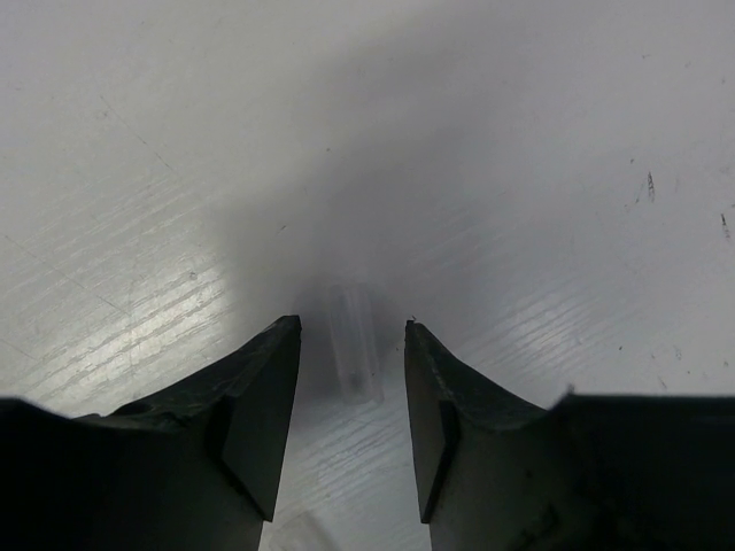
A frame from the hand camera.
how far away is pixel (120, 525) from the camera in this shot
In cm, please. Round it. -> 5
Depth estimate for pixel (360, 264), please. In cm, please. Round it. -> 15
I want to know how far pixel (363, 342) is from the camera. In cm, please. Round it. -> 16
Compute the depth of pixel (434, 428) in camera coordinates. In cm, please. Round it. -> 8
